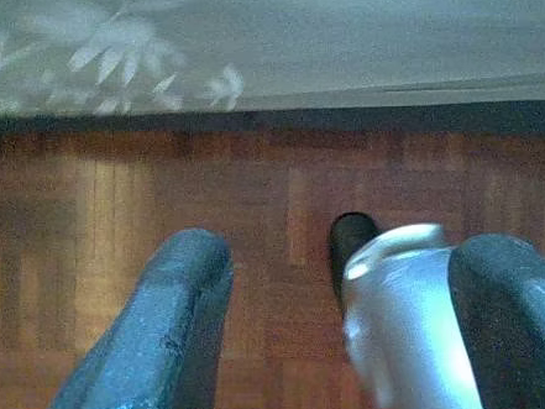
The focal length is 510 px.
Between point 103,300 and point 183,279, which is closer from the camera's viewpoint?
point 183,279

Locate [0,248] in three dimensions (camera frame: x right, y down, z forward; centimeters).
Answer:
(-35.2, 5.8, 67.7)

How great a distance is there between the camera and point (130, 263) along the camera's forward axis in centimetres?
65.8

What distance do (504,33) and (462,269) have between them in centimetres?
25.0

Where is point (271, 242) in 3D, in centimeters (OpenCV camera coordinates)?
(0.0, 4.9, 64.8)

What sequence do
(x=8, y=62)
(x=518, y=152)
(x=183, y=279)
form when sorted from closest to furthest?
1. (x=183, y=279)
2. (x=8, y=62)
3. (x=518, y=152)

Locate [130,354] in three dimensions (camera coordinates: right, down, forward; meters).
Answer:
(-0.017, 0.018, 0.062)

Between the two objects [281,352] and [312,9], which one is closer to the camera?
[312,9]

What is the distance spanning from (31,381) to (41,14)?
1.747ft

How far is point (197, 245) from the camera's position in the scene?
3.72 inches

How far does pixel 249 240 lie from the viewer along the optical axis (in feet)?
2.135

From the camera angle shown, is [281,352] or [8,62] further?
[281,352]

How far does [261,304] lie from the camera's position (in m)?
0.652

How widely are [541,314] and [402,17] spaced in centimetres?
25.7

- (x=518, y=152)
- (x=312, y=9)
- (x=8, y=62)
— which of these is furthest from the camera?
(x=518, y=152)

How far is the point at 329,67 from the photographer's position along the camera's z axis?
1.132ft

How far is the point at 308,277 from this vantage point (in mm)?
645

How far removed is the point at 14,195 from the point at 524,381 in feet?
2.329

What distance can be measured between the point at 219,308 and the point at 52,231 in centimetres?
64.0

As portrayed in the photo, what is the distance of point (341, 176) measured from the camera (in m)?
0.639

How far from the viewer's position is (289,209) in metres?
0.646

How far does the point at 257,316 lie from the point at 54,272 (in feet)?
0.882

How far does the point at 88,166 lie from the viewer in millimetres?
663
